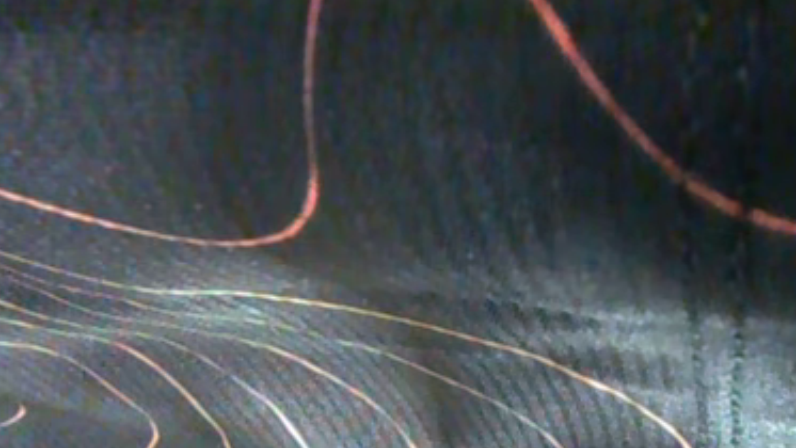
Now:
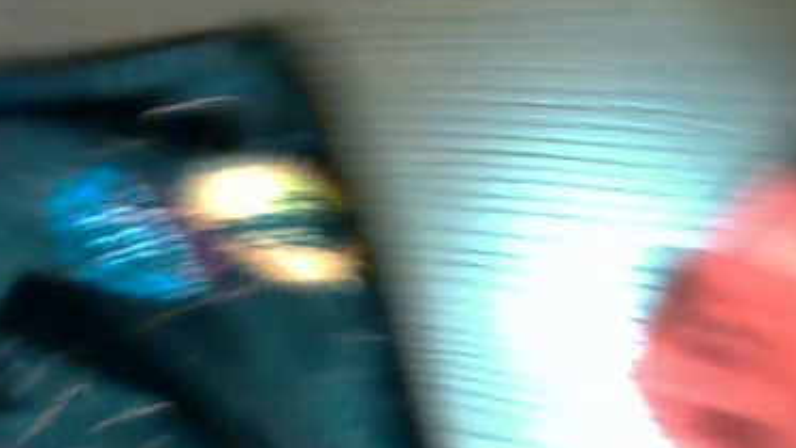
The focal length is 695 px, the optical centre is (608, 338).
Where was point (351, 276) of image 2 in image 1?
out of view
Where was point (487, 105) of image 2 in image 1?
out of view
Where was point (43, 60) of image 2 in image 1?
out of view
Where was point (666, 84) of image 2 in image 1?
out of view
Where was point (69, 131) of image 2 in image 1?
out of view
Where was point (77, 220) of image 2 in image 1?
out of view
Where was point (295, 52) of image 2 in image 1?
out of view
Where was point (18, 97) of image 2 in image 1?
out of view
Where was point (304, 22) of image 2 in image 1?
out of view
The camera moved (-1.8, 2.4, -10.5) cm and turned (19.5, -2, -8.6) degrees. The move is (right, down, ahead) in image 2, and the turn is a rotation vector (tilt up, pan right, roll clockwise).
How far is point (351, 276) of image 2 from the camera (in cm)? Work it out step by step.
Match in image 1: out of view, so can't triangulate
Depth ~ 19.6 cm
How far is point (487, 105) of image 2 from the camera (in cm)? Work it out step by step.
Match in image 1: out of view, so can't triangulate
Depth ~ 16.1 cm
